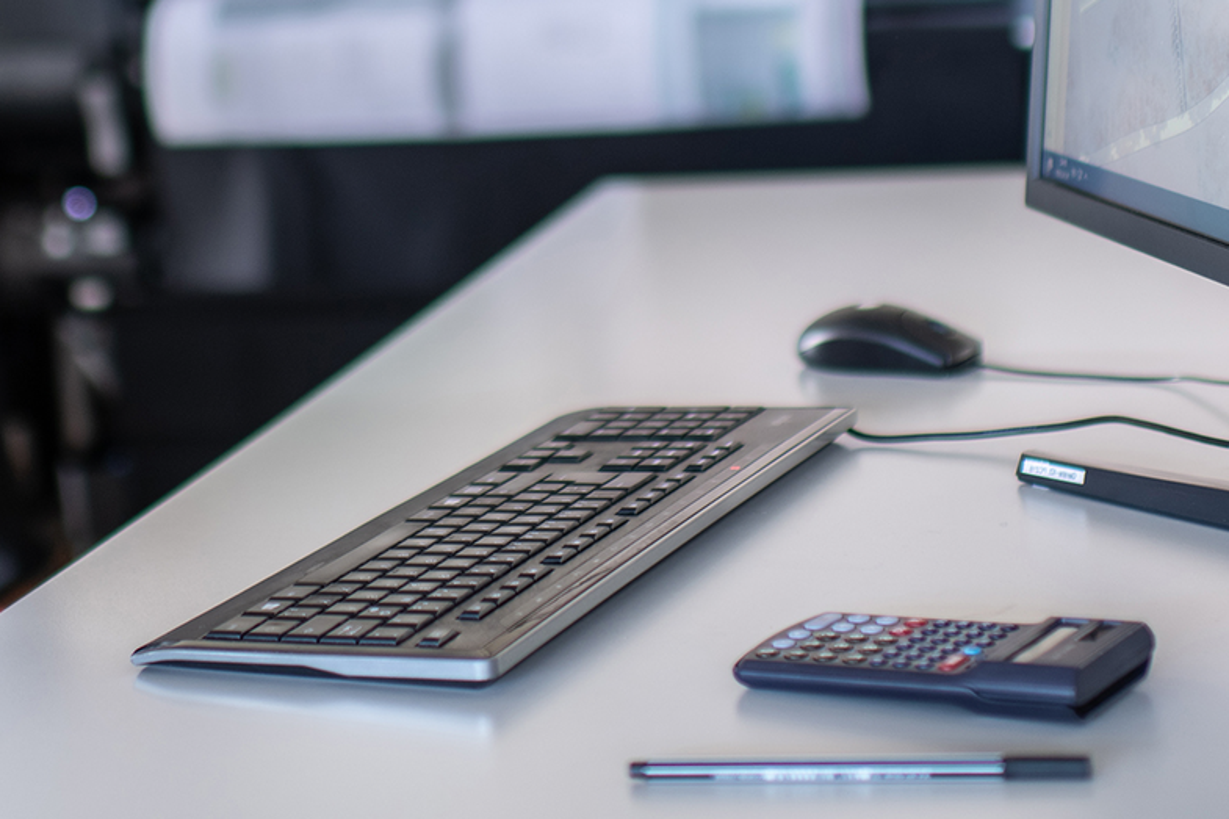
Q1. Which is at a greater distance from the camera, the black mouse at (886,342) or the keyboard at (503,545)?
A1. the black mouse

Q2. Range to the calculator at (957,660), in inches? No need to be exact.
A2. 27 inches

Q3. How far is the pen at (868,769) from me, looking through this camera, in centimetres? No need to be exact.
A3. 64 centimetres

